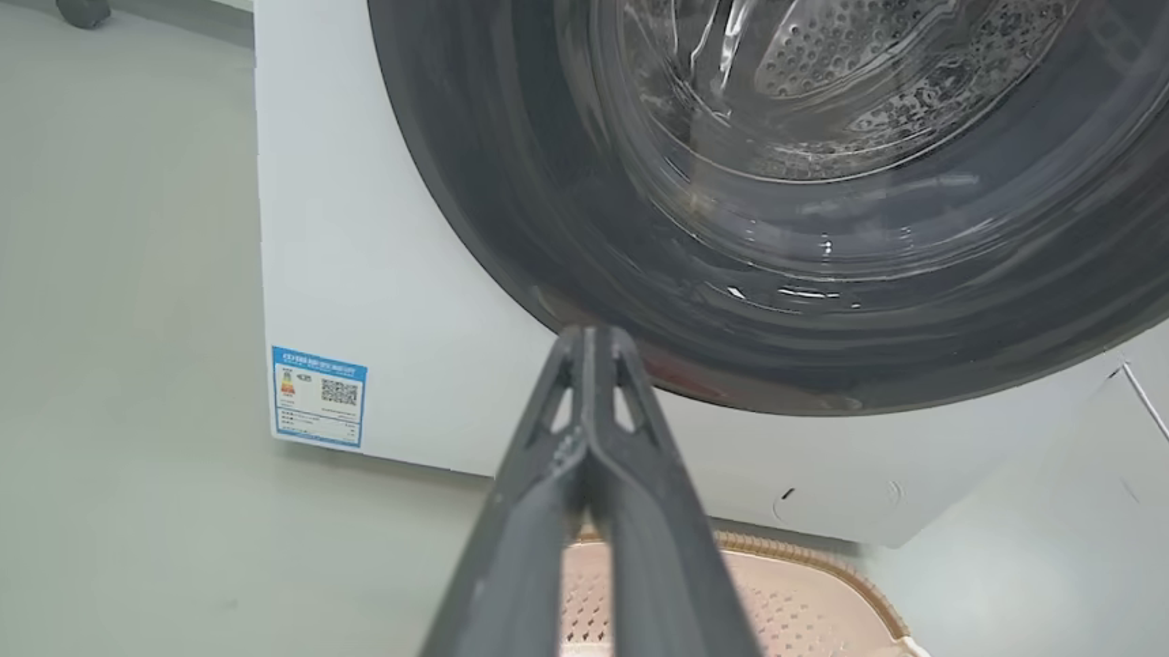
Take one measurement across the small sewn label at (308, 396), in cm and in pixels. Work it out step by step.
Physical size ≈ 7.0 cm
Opposite edges: (275, 393), (364, 402)
Apparent size = √((364 − 275)² + (402 − 393)²) = 89 px
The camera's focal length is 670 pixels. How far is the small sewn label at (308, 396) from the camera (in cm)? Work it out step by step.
Distance from the camera = focal length × physical size / apparent size = 670 × 7.0 / 89 = 52.7 cm
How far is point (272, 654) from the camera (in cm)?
45.7
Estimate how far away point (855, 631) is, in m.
0.466
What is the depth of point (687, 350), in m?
0.412
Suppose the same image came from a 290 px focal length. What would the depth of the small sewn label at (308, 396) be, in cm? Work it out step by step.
Distance from the camera = focal length × physical size / apparent size = 290 × 7.0 / 89 = 22.8 cm
